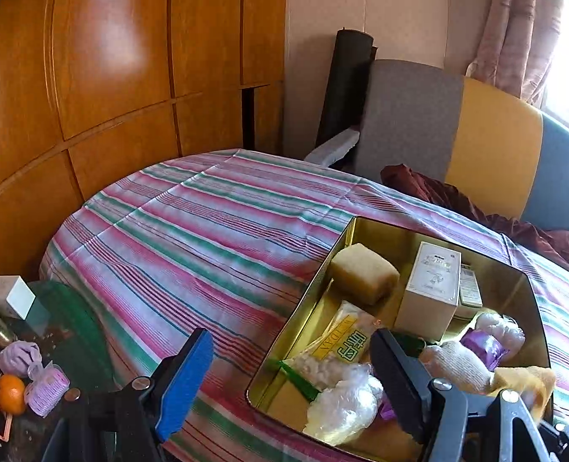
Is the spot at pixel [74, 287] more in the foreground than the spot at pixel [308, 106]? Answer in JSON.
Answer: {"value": true}
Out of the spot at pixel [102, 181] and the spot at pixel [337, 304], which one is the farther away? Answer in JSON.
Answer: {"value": "spot at pixel [102, 181]"}
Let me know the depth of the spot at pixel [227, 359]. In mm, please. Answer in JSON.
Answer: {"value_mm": 218}
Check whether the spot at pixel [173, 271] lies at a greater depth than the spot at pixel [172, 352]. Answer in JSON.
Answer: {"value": true}
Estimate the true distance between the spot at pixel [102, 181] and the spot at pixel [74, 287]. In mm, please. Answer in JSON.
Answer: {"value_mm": 395}
